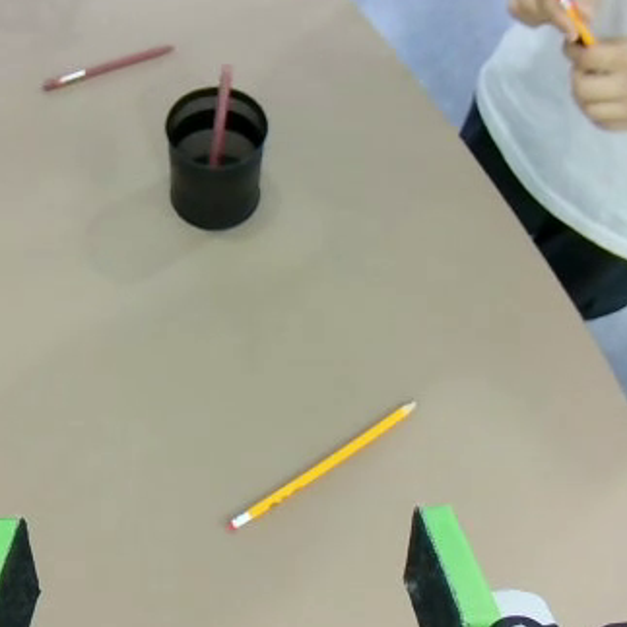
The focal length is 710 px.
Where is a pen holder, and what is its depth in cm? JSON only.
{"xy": [212, 197], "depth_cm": 57.7}
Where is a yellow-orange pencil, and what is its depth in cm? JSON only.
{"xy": [400, 414], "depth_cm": 55.4}
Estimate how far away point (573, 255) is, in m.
0.818
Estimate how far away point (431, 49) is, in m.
1.946
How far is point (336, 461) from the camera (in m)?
0.539
